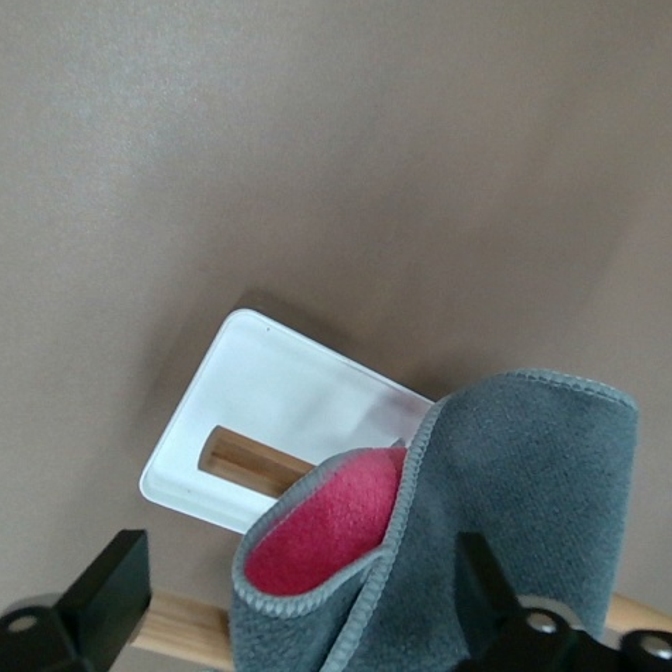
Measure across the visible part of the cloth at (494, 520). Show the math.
Actual size ≈ 11.4 cm
Edges: (259, 520), (623, 520)
Size in pixels = 623 - 259 = 364 px
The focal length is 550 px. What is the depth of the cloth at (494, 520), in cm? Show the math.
Distance = focal length * actual size / size in pixels = 550 * 11.4 / 364 = 17.2 cm
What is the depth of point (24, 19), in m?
0.209
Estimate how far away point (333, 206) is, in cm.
25.5
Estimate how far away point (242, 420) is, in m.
0.266
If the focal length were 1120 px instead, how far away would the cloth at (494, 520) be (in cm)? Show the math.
Distance = focal length * actual size / size in pixels = 1120 * 11.4 / 364 = 35.1 cm
